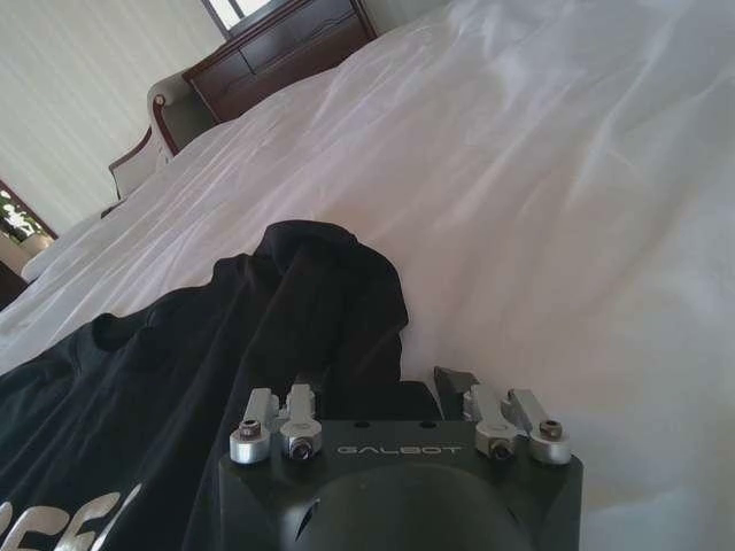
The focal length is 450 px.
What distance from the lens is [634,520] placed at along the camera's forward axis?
13.3 centimetres

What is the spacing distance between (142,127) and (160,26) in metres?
0.745

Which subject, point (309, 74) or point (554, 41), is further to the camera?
point (309, 74)

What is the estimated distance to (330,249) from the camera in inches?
10.87

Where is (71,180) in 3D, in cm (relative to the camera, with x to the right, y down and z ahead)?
(-239.7, -81.5, 368.2)

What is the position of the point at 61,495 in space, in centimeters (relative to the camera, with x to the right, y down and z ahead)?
(-17.6, 12.7, 26.1)

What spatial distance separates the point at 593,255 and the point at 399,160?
0.801 ft

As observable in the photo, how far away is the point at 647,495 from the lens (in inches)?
5.32

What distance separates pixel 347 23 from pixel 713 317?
2.832m

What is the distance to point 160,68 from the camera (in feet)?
10.443

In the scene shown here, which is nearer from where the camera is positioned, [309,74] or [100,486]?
[100,486]

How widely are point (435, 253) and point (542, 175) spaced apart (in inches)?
3.35

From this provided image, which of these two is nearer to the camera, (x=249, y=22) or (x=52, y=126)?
(x=249, y=22)

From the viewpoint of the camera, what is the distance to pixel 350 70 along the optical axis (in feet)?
3.196

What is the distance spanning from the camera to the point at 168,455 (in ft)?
0.752

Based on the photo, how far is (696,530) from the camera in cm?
12.4

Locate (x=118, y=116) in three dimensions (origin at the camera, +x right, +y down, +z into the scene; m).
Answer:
(-1.843, -1.237, 3.381)

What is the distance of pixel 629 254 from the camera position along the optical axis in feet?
0.654

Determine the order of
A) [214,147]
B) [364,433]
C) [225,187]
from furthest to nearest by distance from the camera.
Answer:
[214,147]
[225,187]
[364,433]

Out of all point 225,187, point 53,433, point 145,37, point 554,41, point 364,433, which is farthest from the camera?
point 145,37

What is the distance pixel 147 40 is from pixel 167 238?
321.5 cm

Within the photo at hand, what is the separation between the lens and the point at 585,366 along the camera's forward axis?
0.573 feet

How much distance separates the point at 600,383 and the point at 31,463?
349 mm
